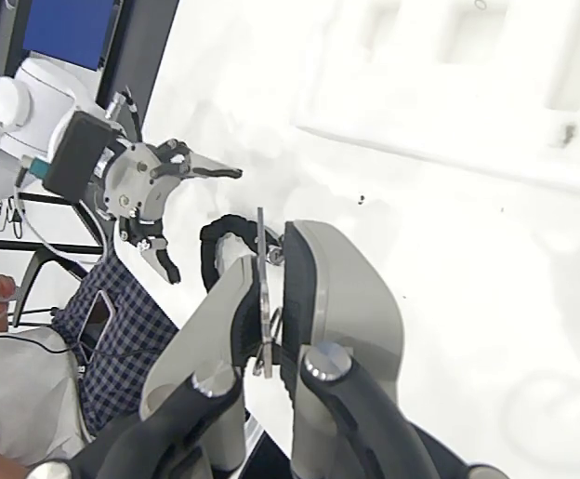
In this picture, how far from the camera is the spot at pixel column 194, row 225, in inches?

25 in

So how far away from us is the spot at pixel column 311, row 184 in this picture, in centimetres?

50 cm

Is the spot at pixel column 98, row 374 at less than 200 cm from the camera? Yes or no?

Yes

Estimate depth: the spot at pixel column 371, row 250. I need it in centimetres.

44 cm

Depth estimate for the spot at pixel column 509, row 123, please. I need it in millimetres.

328 mm

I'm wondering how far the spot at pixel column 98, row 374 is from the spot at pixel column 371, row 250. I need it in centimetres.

64 cm

